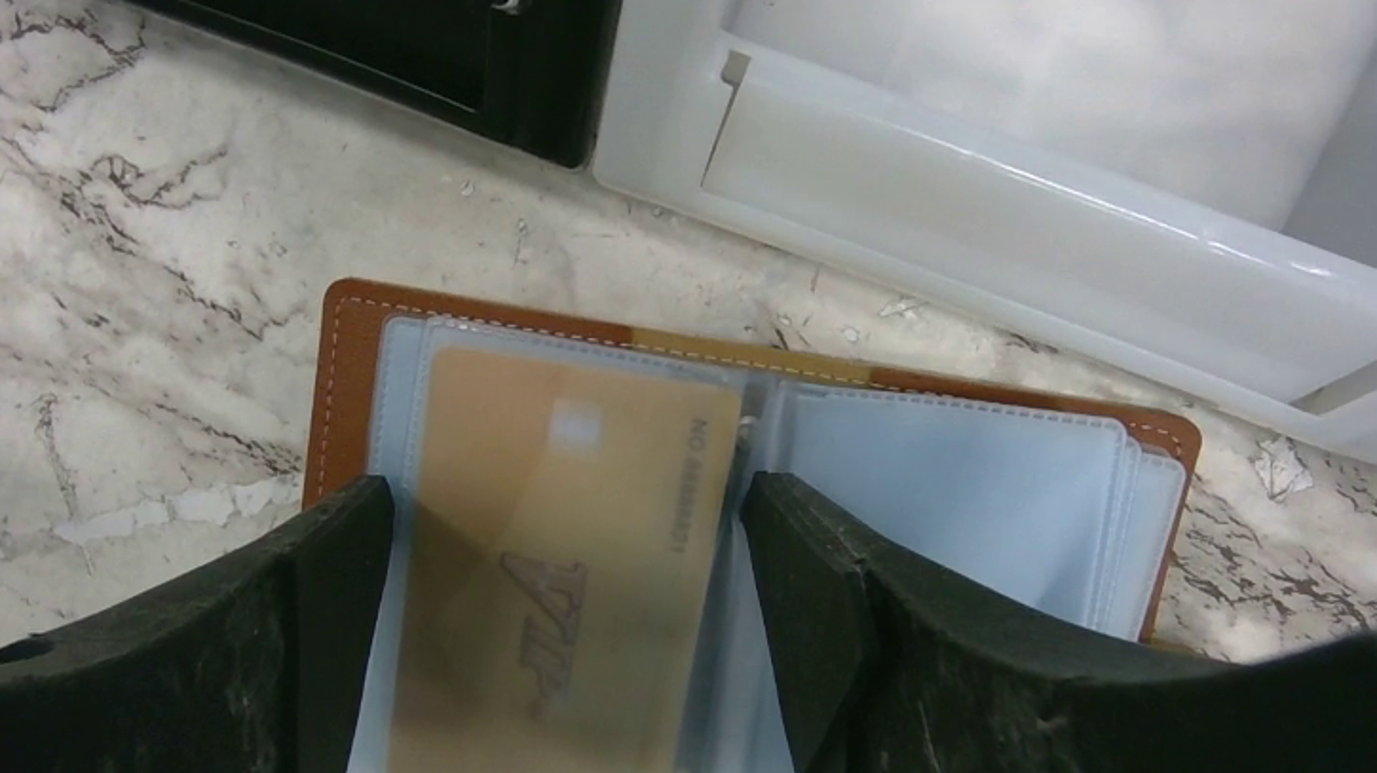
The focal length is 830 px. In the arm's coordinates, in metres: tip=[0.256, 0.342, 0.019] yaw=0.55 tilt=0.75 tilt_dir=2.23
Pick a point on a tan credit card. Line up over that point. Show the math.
Tan credit card: pixel (572, 454)
Where the gripper would land: (572, 490)
Error right in the picture ≈ 0.001 m
Error up in the picture ≈ 0.007 m
Picture right, in the arm's axes = (cos(yaw), sin(yaw)) = (cos(0.55), sin(0.55)) = (0.853, 0.523)
Picture up, in the arm's axes = (-sin(yaw), cos(yaw)) = (-0.523, 0.853)
Move = error right × picture right + error up × picture up = 0.001 × (0.853, 0.523) + 0.007 × (-0.523, 0.853) = (-0.003, 0.006) m
Goal = tip + move = (0.256, 0.342) + (-0.003, 0.006) = (0.253, 0.348) m
Distance to move = √((-0.003)² + 0.006²) = 0.007 m
Lined up before the move (within 0.02 m)? 0.007 < 0.02, so yes
